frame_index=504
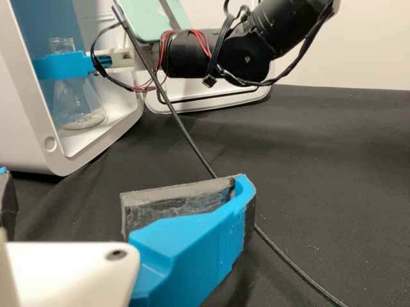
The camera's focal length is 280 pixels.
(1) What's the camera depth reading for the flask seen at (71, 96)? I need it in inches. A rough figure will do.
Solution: about 17 inches
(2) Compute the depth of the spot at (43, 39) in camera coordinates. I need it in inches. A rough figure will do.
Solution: about 17 inches
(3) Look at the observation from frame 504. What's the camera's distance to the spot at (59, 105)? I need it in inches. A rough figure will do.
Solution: about 17 inches
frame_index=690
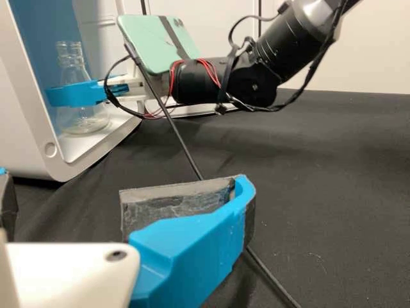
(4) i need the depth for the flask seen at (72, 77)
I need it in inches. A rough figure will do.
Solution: about 16 inches
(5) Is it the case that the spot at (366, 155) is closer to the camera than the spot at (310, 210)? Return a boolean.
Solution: false
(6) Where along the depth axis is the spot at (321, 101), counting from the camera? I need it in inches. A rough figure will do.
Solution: about 23 inches
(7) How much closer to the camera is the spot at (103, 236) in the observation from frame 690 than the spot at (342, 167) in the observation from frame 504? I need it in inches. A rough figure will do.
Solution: 3 inches
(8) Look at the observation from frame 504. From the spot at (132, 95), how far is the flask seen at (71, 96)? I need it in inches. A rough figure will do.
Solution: about 5 inches
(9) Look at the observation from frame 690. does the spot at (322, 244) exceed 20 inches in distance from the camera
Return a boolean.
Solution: false
